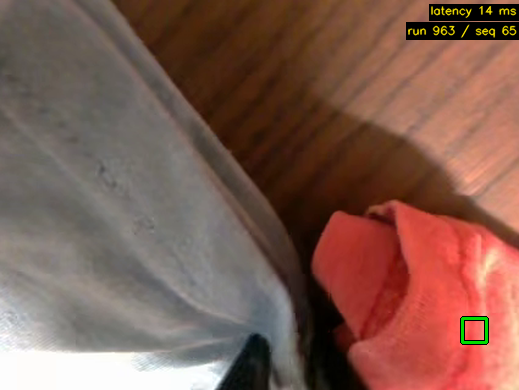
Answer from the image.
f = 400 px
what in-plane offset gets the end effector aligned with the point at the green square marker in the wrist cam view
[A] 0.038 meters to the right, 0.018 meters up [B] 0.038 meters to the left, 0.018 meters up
[A]
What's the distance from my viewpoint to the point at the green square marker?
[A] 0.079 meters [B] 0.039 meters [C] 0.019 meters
[A]
